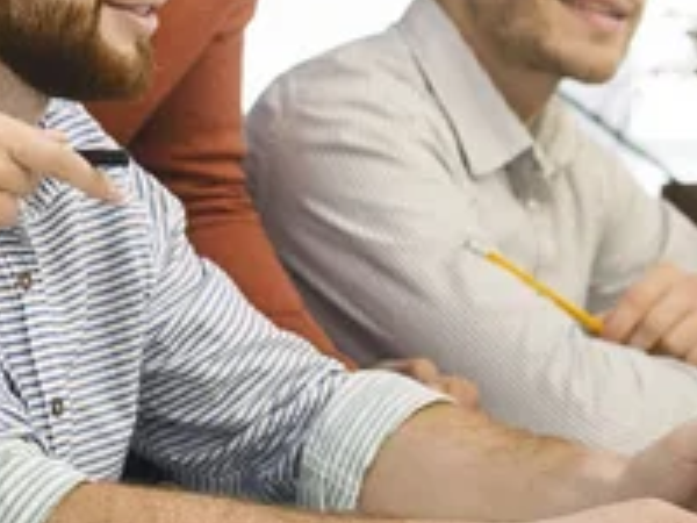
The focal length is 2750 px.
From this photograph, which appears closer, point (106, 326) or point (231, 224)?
point (106, 326)

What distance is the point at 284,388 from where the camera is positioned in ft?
6.64

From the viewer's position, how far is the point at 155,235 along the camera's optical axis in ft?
6.59

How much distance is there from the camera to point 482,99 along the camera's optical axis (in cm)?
277

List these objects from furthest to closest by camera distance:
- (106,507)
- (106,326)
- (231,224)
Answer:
(231,224) > (106,326) > (106,507)

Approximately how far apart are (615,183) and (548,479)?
109cm

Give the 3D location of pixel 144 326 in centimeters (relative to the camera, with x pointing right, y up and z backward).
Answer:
(-14, -5, -196)

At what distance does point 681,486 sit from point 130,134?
0.85 meters

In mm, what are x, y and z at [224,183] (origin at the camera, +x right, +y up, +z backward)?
(-114, 73, -2550)

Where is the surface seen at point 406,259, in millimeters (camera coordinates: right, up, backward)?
(54, 2, -2565)

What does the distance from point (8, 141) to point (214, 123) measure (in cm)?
96

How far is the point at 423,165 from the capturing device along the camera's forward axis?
104 inches

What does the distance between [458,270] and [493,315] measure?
7 cm

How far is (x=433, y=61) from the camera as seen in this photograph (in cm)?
278

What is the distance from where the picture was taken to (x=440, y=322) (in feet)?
8.32

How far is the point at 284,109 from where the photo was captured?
271 centimetres

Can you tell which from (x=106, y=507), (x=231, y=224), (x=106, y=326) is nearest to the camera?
(x=106, y=507)

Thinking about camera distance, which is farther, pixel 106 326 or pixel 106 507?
pixel 106 326

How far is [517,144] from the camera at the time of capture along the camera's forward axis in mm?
2775

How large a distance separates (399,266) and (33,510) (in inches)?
39.1

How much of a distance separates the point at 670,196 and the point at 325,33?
18.6 inches

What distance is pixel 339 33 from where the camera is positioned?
3326 millimetres
